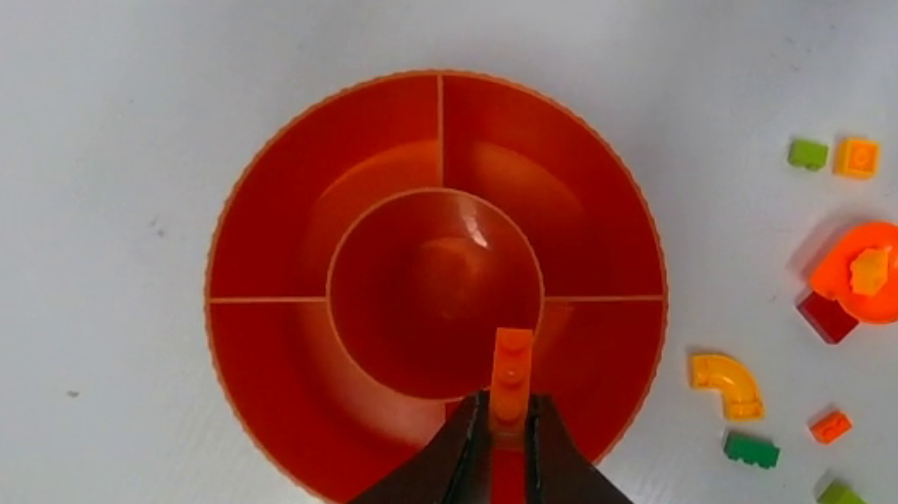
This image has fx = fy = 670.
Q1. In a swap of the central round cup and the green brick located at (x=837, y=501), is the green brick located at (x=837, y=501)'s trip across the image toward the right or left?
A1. Left.

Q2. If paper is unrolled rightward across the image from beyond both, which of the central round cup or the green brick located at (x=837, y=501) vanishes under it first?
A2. The central round cup.

